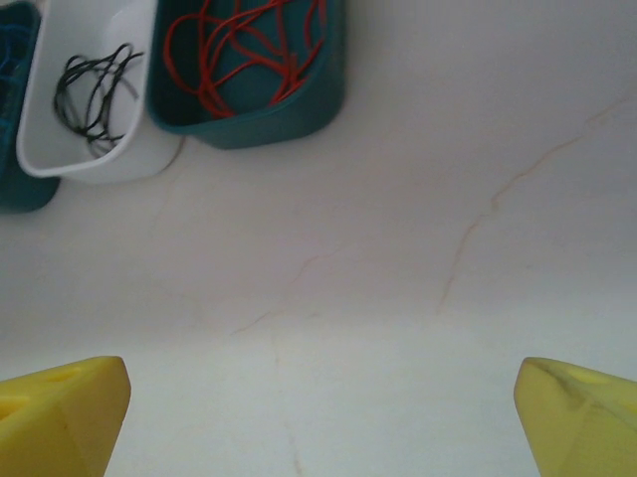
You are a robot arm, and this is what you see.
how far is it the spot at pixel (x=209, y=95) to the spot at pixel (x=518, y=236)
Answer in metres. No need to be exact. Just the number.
0.29

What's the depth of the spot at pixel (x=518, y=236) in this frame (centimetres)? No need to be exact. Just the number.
25

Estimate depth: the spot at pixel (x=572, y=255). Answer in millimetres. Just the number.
233

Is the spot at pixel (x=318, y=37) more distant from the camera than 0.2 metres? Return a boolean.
true

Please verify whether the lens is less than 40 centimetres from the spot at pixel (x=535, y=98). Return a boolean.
true

